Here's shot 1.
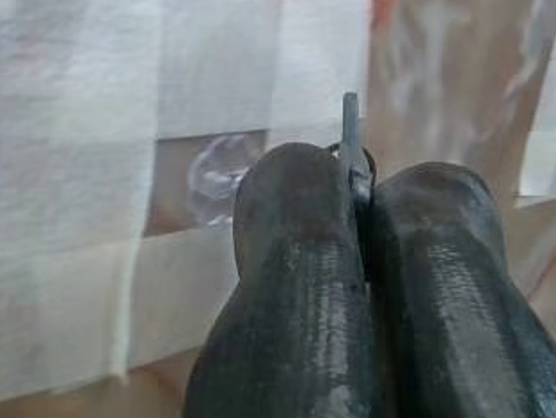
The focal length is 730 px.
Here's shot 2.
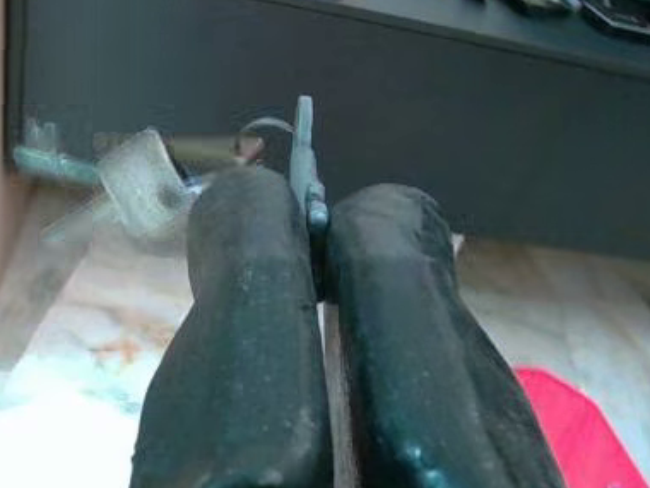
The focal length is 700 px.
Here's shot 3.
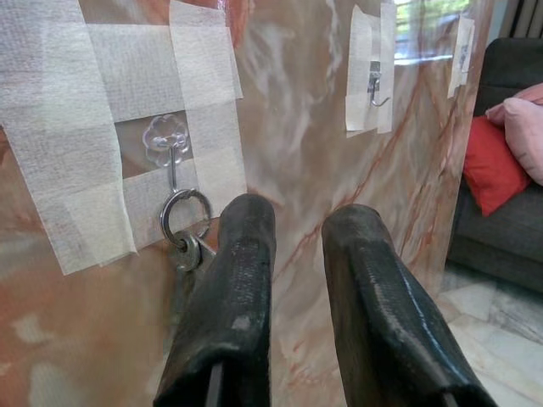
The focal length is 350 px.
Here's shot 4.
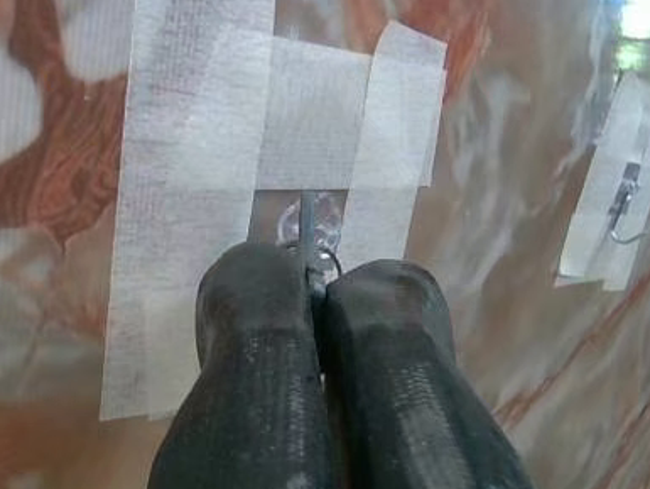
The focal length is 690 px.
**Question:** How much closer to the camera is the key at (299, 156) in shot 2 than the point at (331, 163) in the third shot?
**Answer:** 5.6 in

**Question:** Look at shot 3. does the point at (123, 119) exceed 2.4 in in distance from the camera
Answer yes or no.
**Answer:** yes

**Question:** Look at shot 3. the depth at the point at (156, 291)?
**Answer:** 6.3 in

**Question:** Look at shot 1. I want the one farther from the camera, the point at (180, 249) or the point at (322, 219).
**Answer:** the point at (180, 249)

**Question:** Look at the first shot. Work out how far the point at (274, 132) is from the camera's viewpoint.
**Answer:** 6.8 in

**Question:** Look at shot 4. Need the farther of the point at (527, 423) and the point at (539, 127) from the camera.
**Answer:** the point at (527, 423)

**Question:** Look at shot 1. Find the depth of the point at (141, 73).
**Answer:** 5.5 in

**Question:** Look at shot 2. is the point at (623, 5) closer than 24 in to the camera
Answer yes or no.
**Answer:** no

